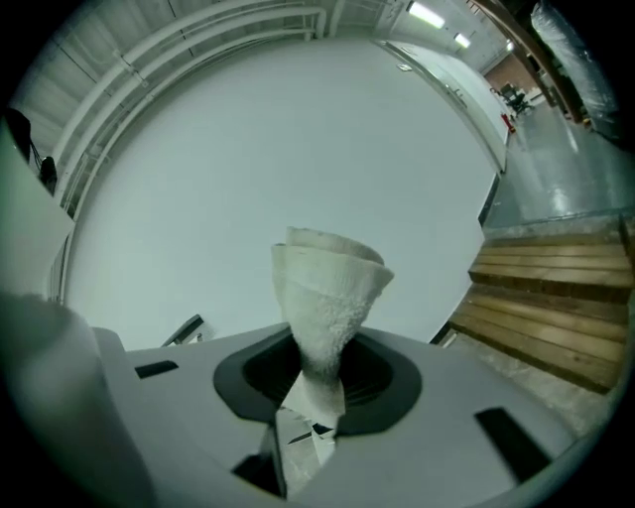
Between the point at 365,117 and the point at 201,284, the one lying at greater depth is the point at 365,117.
With the point at 337,362 set to zero depth, the point at 260,134 sits at 20.0 in.
Along the camera's viewing axis, the point at 287,188 is 24.0 in out.
In this image, the depth of the point at 244,237 is roughly 23.1 in.
The camera sees the point at 343,126 at a depth of 25.3 in.
The Euclidean distance from the point at 343,126 to the point at 201,284 measures 40.6 in.
The Euclidean distance from the point at 244,237 to the point at 365,117 measures 35.5 in.
